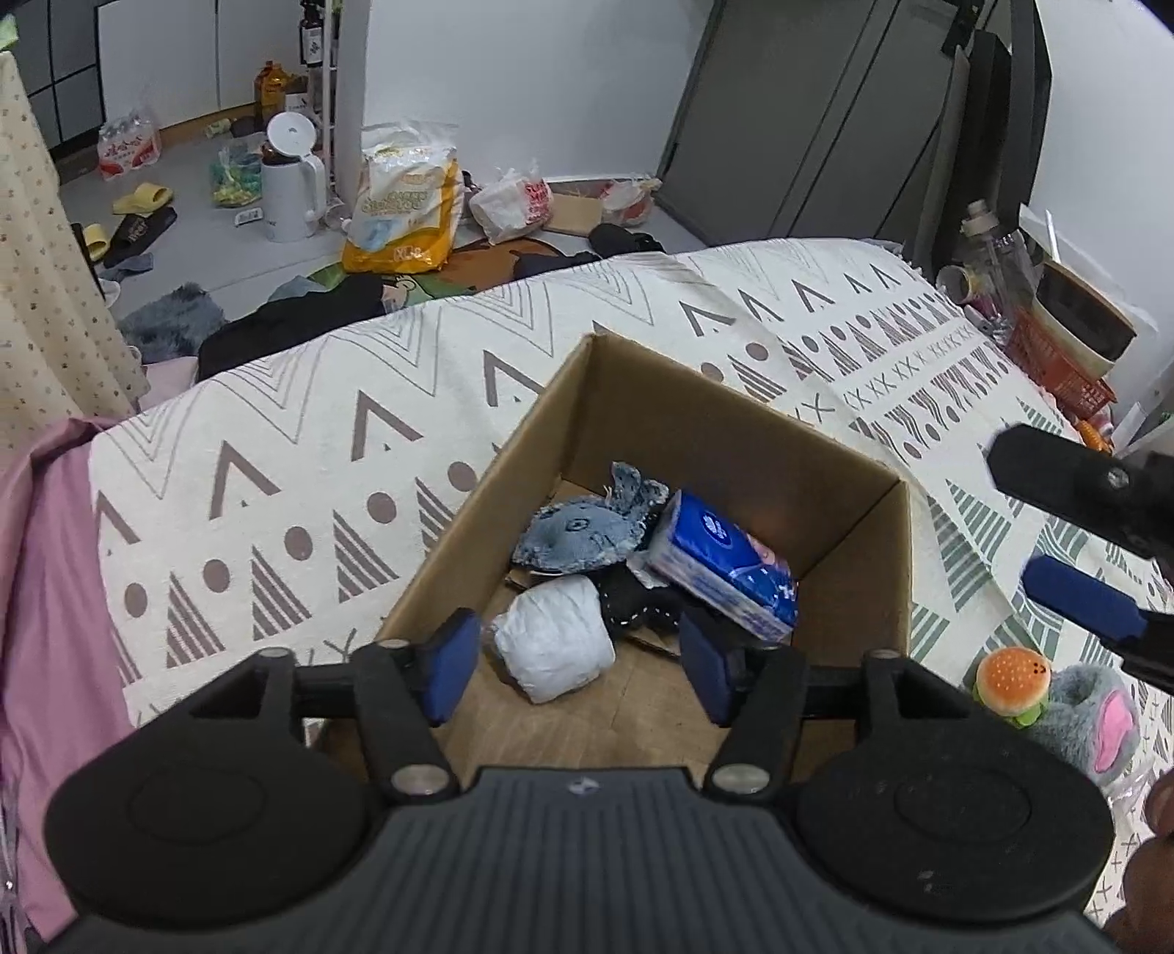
> Give me the signed offset of the blue tissue pack from the camera along each of the axes x right, y up, z backward, in m.
(0.060, -0.031, -0.223)
